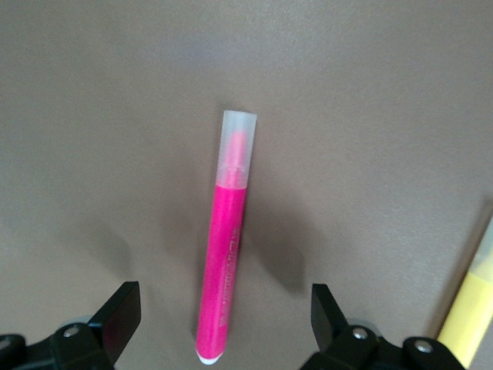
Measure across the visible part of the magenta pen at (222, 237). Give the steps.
True size ≈ 1.5 cm
Opposite edges: (208, 236), (239, 240)
Apparent size = √((239 - 208)² + (240 - 236)²) = 31 px
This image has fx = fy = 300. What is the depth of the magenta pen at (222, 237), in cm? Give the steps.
Distance from the camera = focal length × true size / apparent size = 300 × 1.5 / 31 = 14.5 cm
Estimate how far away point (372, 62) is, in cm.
13.6
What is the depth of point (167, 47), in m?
0.141
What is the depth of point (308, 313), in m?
0.159
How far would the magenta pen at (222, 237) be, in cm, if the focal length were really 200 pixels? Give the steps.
Distance from the camera = focal length × true size / apparent size = 200 × 1.5 / 31 = 9.7 cm
